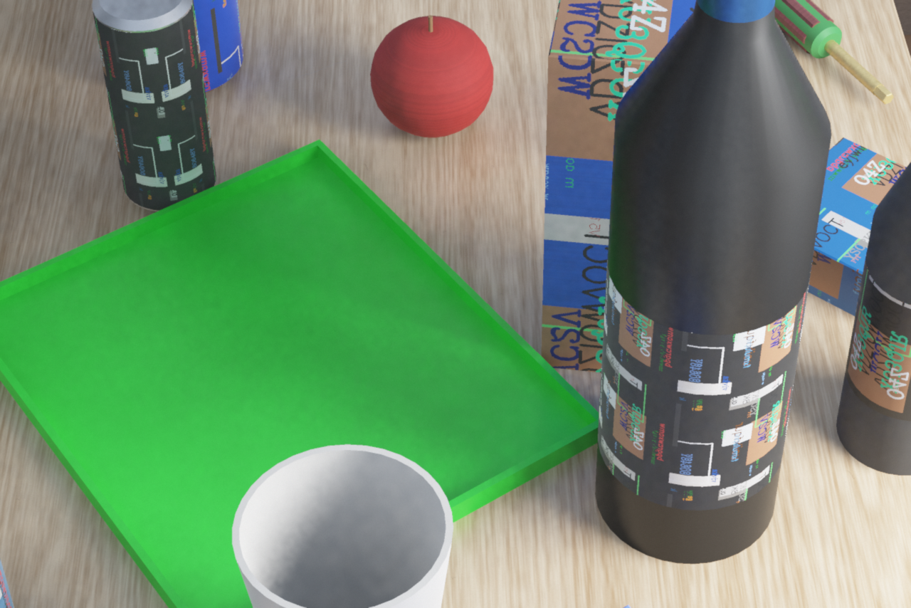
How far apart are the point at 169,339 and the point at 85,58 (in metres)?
0.259

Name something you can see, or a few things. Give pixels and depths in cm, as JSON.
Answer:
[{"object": "can", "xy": [156, 99], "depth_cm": 106.8}]

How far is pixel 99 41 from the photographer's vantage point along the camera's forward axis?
3.468 feet

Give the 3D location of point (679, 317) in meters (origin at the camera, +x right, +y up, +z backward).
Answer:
(0.094, -0.006, -0.835)

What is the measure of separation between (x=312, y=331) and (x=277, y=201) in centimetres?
10.6

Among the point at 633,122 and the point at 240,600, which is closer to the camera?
the point at 633,122

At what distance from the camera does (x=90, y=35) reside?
1.249 m

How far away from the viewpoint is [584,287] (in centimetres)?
99.4

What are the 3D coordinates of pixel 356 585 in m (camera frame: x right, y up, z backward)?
(-0.045, -0.127, -0.899)

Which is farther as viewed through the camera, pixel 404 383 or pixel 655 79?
pixel 404 383

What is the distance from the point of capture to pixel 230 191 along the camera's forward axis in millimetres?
1131

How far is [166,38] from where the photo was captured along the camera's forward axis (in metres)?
1.044

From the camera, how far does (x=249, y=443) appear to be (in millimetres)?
1001

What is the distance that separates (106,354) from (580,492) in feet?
0.860

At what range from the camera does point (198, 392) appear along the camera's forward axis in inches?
40.40

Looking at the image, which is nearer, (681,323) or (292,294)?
(681,323)

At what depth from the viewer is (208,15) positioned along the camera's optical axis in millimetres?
1163

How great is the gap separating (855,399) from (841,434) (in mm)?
33
